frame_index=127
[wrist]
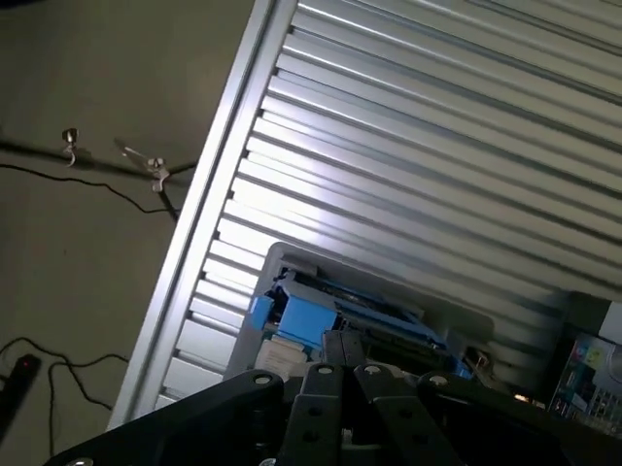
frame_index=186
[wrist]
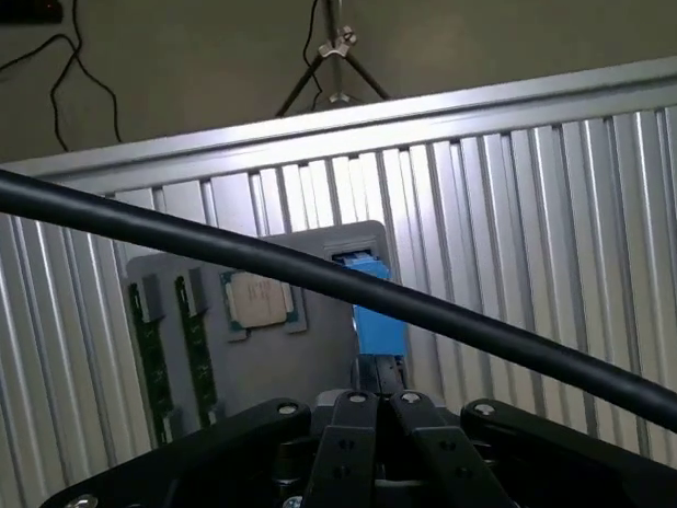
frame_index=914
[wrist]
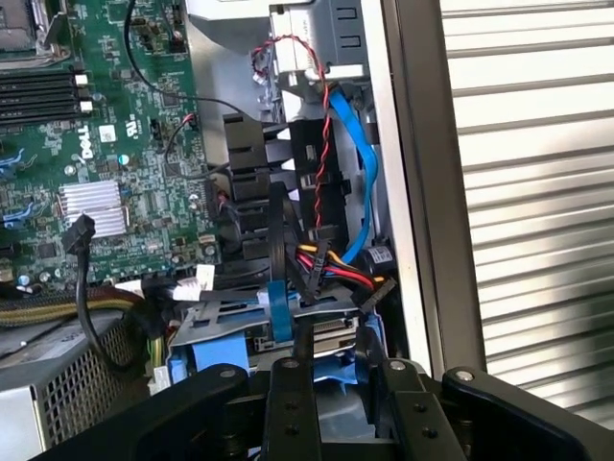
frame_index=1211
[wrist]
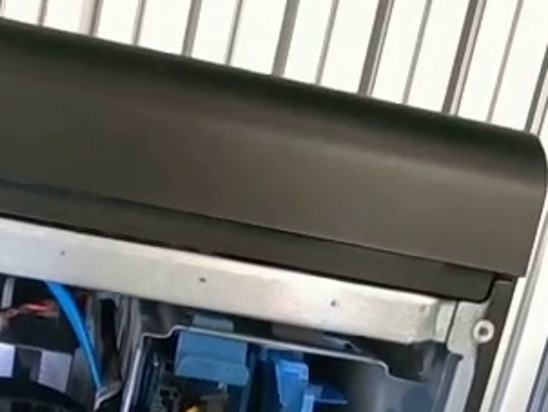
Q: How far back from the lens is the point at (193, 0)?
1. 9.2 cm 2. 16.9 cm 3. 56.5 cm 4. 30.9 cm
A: 4
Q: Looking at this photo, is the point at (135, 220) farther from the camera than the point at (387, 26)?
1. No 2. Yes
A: 1
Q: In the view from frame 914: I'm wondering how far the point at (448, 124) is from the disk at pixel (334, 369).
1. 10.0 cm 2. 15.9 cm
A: 2
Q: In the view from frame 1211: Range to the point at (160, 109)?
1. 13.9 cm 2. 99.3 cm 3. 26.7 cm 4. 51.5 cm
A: 1
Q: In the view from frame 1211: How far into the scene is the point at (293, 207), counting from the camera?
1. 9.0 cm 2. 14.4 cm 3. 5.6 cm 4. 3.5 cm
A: 2
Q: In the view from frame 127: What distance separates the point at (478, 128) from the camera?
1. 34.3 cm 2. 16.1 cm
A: 1
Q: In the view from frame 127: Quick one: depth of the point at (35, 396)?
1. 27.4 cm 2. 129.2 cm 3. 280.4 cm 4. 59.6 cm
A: 2
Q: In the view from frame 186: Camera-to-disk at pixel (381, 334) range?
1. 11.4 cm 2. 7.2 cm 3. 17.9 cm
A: 3
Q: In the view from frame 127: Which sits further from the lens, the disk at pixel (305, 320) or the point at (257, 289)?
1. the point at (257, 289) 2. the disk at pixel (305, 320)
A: 1
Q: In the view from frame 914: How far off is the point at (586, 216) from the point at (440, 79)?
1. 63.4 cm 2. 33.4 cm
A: 2
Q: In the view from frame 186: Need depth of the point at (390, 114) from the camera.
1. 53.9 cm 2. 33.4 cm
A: 2
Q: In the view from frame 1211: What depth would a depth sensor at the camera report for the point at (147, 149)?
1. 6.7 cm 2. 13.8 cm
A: 2
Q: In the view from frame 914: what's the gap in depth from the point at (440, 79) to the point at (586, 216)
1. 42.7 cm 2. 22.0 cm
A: 2
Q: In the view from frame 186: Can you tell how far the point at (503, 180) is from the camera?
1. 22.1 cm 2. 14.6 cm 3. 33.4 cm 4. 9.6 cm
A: 3
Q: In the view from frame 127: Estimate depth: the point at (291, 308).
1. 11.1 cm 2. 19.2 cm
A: 2
